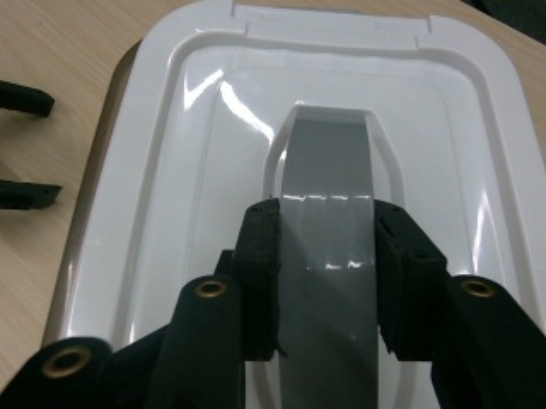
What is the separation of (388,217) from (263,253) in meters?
0.034

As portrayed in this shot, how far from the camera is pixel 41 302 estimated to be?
260 mm

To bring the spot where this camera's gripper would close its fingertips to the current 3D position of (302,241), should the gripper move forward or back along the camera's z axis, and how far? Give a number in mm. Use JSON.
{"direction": "back", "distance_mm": 24}

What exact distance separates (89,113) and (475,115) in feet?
0.966

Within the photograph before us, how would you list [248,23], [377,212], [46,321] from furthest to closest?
[46,321] > [248,23] > [377,212]

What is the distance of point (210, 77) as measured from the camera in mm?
189

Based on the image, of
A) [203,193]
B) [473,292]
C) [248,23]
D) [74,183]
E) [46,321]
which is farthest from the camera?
[74,183]

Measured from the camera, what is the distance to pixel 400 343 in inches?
2.96

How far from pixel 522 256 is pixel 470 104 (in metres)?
0.083

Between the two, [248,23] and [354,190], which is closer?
[354,190]

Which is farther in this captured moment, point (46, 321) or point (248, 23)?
point (46, 321)

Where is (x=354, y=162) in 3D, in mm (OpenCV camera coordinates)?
(23, -12, 102)

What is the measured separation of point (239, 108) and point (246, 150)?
0.024 metres

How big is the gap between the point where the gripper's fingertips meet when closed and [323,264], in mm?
27

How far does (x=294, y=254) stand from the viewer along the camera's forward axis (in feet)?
0.286

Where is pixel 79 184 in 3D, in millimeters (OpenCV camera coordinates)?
(-150, -15, 294)

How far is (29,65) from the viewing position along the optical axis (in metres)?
0.341

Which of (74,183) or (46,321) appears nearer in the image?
(46,321)

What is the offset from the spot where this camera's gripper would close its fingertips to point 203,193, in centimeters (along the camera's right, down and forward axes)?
(-4.4, -1.1, 5.0)

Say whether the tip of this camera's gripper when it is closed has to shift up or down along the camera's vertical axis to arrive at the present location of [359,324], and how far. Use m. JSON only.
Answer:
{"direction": "down", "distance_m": 0.021}

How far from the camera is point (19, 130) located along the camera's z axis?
12.38 inches

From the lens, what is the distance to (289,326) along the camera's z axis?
84mm

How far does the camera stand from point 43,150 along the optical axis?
0.307 m

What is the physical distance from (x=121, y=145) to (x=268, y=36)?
0.302ft

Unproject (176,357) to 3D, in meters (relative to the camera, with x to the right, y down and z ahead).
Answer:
(-0.014, 0.022, 0.053)

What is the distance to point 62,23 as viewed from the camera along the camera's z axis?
360 millimetres

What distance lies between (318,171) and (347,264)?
2.7 centimetres
